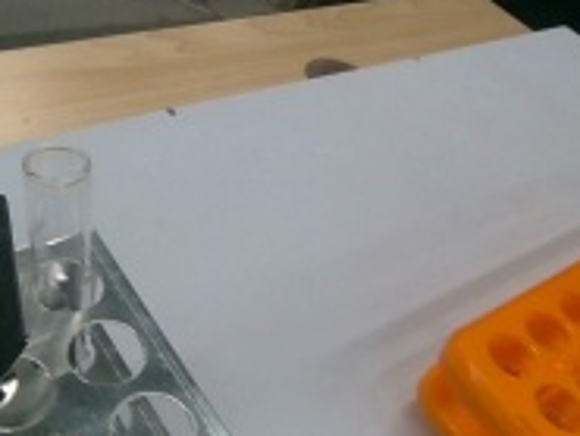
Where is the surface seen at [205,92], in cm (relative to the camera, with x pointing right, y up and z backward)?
(-5.3, 7.8, -41.9)

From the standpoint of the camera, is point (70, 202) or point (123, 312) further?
point (123, 312)

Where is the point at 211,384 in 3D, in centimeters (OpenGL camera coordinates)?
(-2.9, -6.1, -25.1)

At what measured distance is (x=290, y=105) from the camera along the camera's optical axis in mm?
396

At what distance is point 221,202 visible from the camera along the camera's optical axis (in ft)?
1.06

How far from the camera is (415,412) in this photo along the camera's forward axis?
0.877 feet

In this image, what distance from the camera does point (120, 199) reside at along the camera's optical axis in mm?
306

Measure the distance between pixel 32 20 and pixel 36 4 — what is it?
8.0 cm

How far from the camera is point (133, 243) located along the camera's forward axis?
0.949 ft

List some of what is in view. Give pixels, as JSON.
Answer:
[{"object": "single clear tube", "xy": [58, 221]}]

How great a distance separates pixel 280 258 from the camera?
30.6 cm

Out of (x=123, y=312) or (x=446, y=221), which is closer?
(x=123, y=312)

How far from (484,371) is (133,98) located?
0.26 meters

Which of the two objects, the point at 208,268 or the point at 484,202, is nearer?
the point at 208,268

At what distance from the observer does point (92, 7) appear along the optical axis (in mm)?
1718

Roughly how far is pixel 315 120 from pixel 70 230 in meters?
0.26

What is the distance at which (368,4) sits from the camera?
0.57 meters

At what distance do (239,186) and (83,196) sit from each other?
182 mm
